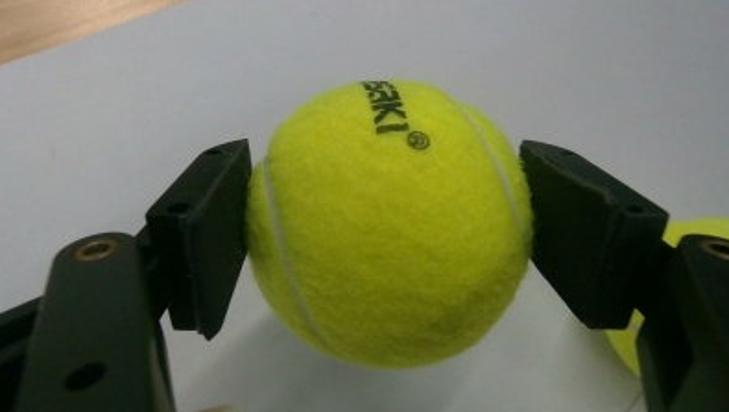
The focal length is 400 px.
Prompt: How far from the camera would you say point (216,47) is? Tell me briefly.
Response: Roughly 22.4 centimeters.

Prompt: Can you tell me whether point (663,191) or point (144,187) is closer to the camera? Tell me briefly.
Response: Point (144,187) sits closer.

Prompt: At what distance from the camera does point (131,23) appear? Tell me briefly.
Response: It's roughly 22.6 centimeters from the lens.

Prompt: Is point (23,167) more than 7 centimeters from where the picture was taken?
Response: Yes.

Prompt: How do point (630,15) and point (382,32) compare, which is closer to the camera? Tell me briefly.
Response: Point (382,32) is nearer.

Prompt: What distance separates point (382,32) from point (216,47)? Tell me briefly.
Response: About 9.9 centimeters.

Prompt: Calculate the distance from point (131,23) to point (630,15). Tell me briefly.
Response: About 33.0 centimeters apart.

